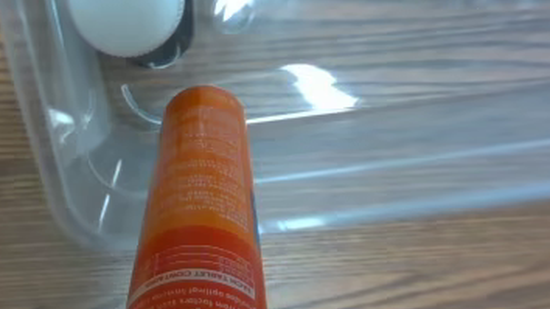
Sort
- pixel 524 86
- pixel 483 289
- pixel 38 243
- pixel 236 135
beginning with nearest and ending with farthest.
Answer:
pixel 236 135
pixel 38 243
pixel 524 86
pixel 483 289

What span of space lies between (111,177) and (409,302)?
0.642 ft

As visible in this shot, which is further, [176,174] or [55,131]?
[55,131]

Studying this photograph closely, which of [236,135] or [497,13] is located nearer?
[236,135]

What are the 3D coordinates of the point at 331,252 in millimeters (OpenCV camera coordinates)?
(32, 57, 299)

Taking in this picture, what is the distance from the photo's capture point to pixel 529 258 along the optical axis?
32.5 cm

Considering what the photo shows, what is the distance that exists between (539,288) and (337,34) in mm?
206

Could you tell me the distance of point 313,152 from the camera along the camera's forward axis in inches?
10.92

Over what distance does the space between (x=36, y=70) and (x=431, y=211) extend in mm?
227

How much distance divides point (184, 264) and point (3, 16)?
0.629 feet

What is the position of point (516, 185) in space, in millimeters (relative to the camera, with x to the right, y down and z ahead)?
(133, 18, 307)

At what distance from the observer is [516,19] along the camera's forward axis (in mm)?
274

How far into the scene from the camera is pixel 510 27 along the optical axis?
0.903ft

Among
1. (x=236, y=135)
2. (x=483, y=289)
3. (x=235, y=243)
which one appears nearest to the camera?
(x=235, y=243)

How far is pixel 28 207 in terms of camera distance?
256 mm

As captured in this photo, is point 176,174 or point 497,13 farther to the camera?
point 497,13

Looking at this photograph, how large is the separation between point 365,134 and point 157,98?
11.1 centimetres

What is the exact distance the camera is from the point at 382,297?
31.6 cm

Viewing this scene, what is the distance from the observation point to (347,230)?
0.973 ft

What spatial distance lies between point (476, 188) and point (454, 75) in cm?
6.8

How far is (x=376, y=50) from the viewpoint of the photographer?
0.872ft

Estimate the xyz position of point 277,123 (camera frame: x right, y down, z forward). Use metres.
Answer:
(0.000, -0.016, 0.268)

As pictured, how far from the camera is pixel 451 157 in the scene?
0.293 m
